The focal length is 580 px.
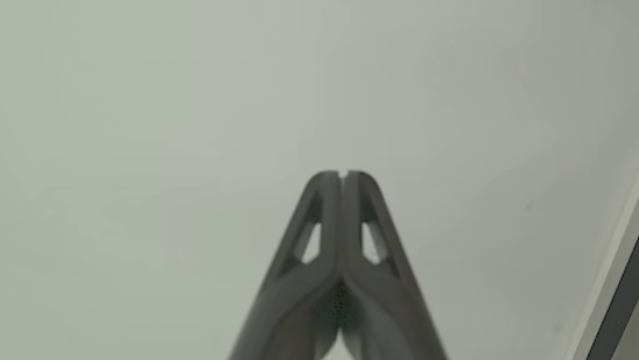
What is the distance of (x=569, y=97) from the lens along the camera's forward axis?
599 millimetres

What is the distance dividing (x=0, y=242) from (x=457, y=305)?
0.569 m

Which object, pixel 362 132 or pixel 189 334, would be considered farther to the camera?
pixel 189 334

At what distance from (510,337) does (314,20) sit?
0.514 meters

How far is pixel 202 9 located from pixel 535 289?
0.538m

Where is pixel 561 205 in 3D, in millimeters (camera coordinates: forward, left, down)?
(671, -291, 31)

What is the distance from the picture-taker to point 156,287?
725 millimetres

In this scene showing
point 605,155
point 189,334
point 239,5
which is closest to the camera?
point 239,5

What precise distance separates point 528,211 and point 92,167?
1.662ft

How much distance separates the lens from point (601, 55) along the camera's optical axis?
1.890ft

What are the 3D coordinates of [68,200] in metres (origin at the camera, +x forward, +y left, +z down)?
(0.658, 0.286, 0.023)

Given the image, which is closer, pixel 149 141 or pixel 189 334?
pixel 149 141

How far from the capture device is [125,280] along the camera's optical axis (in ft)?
2.357

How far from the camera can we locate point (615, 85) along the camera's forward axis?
59.3 centimetres

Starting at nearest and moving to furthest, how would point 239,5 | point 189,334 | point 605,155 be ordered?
point 239,5 → point 605,155 → point 189,334

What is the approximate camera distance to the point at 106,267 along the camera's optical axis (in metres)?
0.708

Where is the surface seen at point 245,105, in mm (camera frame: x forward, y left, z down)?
(601, 79, -79)

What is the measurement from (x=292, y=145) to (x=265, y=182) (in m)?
0.057

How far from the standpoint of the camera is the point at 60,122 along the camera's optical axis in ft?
1.999

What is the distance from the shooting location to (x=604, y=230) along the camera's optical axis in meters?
0.692

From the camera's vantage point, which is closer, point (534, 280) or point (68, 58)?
point (68, 58)

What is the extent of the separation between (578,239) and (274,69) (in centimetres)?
43.2

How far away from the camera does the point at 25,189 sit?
65.1 centimetres
